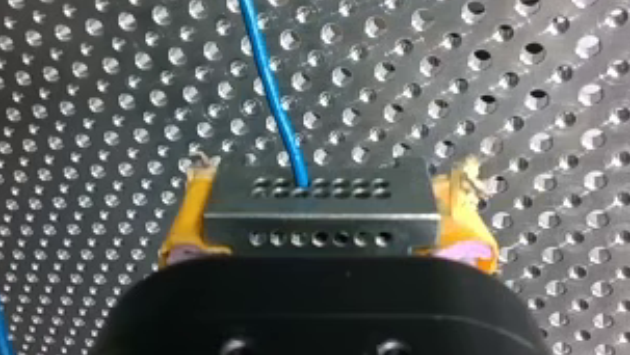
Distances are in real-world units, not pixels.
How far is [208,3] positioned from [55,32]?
0.092m

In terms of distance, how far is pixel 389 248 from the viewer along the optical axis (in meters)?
0.111

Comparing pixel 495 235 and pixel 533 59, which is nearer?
pixel 533 59

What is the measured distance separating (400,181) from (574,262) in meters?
0.207

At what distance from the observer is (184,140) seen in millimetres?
327

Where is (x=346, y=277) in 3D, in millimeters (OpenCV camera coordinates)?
(4, 13, 84)

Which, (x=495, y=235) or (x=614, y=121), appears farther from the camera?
(x=495, y=235)

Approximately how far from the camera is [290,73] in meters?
0.285

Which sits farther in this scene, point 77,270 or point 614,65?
point 77,270

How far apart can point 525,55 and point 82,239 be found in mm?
293

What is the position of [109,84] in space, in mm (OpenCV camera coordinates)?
(-108, -49, 325)

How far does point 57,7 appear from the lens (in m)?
0.306

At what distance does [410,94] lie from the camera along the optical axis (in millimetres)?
273

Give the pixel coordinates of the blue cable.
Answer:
(256, 46)

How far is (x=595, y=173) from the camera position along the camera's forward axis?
0.867 ft

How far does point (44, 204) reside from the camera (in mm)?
393

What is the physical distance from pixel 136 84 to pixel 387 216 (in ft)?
0.797

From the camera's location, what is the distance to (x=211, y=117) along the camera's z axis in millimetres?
314
